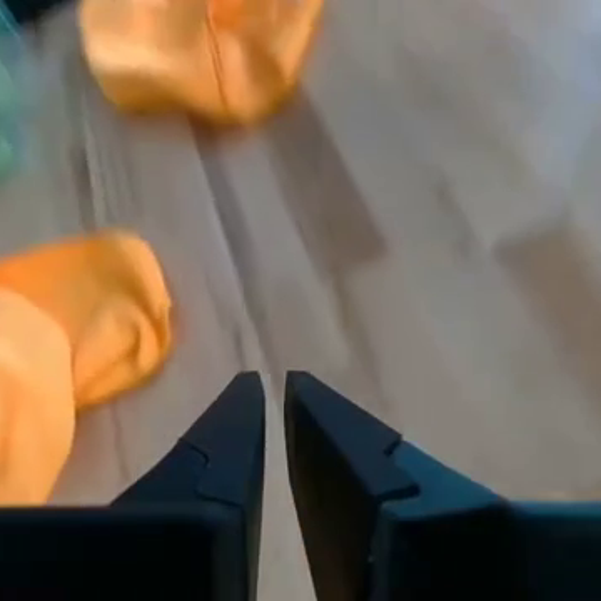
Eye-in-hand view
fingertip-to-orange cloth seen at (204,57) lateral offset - left by 28 mm
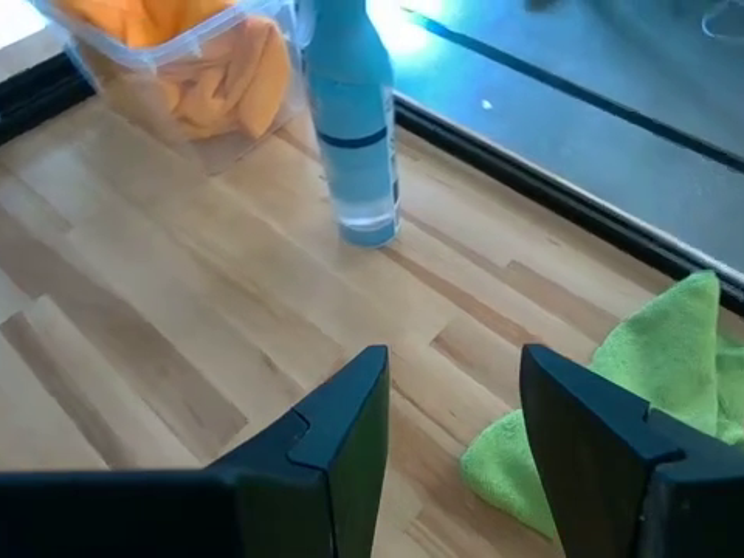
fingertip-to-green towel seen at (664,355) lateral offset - right by 170 mm
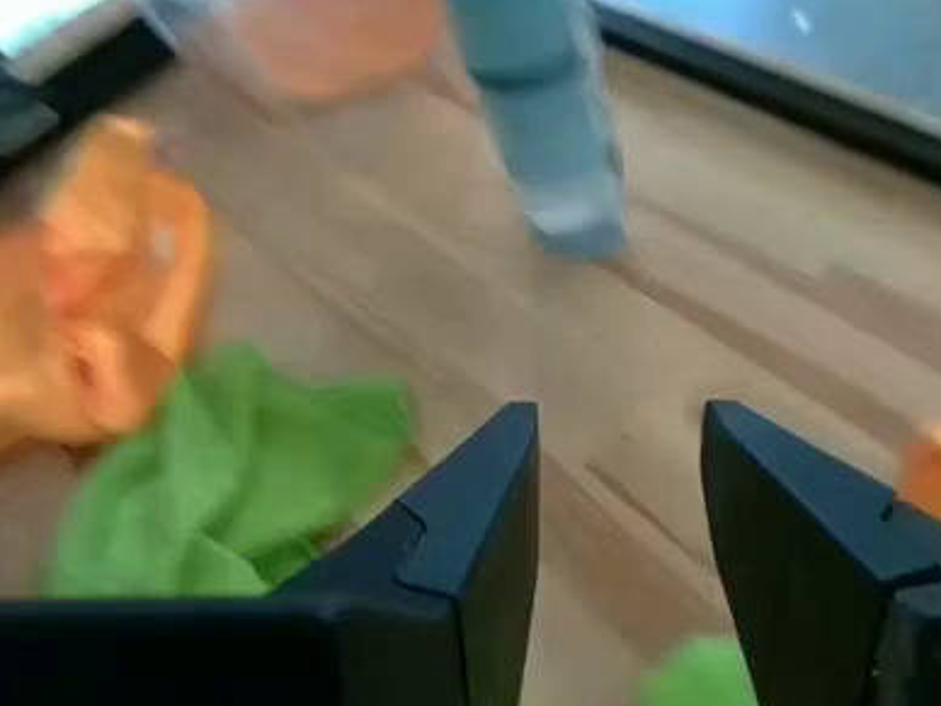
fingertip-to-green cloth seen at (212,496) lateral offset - left by 166 mm
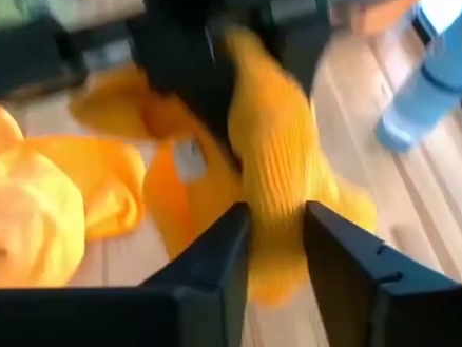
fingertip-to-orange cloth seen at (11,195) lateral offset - left by 242 mm
